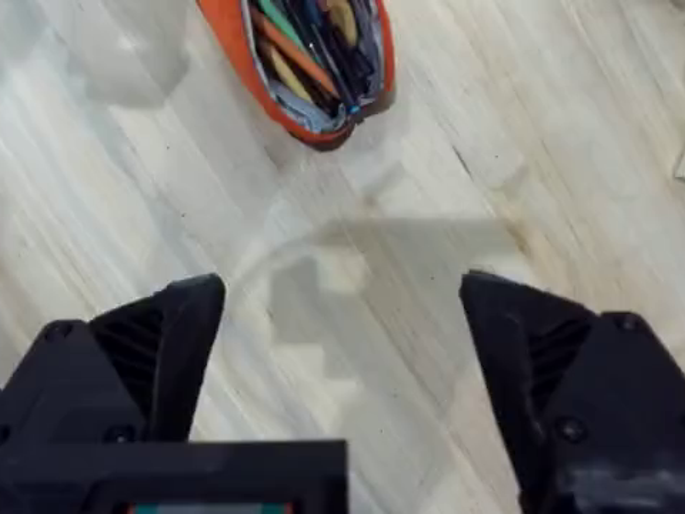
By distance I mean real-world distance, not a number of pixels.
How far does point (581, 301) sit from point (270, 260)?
27.1 centimetres

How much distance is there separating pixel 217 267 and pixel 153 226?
0.216 feet

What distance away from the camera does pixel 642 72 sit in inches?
17.12

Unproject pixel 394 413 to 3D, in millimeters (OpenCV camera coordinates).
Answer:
(46, 138, 463)

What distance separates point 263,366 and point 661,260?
1.166 feet

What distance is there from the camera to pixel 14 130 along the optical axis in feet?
1.46

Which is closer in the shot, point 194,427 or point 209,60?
point 209,60

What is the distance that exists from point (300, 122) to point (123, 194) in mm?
176

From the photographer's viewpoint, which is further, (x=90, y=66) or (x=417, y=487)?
(x=417, y=487)

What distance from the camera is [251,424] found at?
466 mm

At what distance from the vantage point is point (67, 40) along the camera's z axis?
1.431ft

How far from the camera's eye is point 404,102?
439mm

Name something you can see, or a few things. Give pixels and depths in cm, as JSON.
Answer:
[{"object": "bag", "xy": [290, 104], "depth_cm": 39.2}]

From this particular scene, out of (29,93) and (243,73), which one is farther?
(29,93)

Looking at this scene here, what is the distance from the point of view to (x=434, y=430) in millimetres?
464

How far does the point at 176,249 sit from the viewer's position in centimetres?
45.2

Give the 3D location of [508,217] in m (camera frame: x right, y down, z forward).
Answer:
(0.142, -0.034, 0.447)

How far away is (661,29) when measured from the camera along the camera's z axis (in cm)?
43.2
